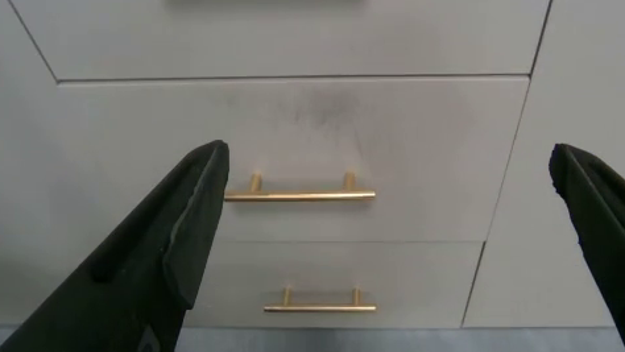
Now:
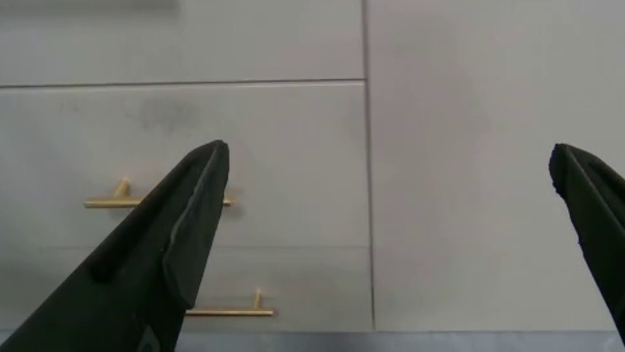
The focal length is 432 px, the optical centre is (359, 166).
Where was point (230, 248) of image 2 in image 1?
[341, 244]
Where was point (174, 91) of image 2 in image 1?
[336, 84]
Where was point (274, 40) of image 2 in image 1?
[453, 33]
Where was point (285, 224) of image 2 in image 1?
[406, 219]
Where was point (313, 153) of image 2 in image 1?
[456, 147]
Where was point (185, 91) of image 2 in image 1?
[347, 84]
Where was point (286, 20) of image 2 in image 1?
[472, 13]
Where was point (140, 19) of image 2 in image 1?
[324, 11]
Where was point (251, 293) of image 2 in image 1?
[348, 290]
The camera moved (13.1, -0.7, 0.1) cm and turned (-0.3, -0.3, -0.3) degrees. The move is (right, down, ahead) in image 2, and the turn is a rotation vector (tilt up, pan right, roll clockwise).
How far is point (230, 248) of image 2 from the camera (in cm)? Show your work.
Same point in image 1: (341, 244)
Lens distortion: small
Without the rotation = (341, 244) rotated by (0.3, 0.3, 0.3) degrees = (343, 242)
Parallax in x = 343 − 230 = 113 px
Pixels from centre = 343 − 359 = -16 px
Depth = (focal length × move right − pixels from centre × move ahead) ÷ parallax = (432 × 13.1 − (-16) × 0.1) ÷ 113 = (5659.2 − (-1.6)) ÷ 113 = 5660.8 ÷ 113 = 50.1 cm
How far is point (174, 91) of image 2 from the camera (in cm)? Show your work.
Same point in image 1: (336, 84)
Lens distortion: small
Without the rotation = (336, 84) rotated by (0.3, 0.3, 0.3) degrees = (339, 82)
Parallax in x = 339 − 174 = 165 px
Pixels from centre = 339 − 359 = -20 px
Depth = (focal length × move right − pixels from centre × move ahead) ÷ parallax = (432 × 13.1 − (-20) × 0.1) ÷ 165 = (5659.2 − (-2)) ÷ 165 = 5661.2 ÷ 165 = 34.3 cm
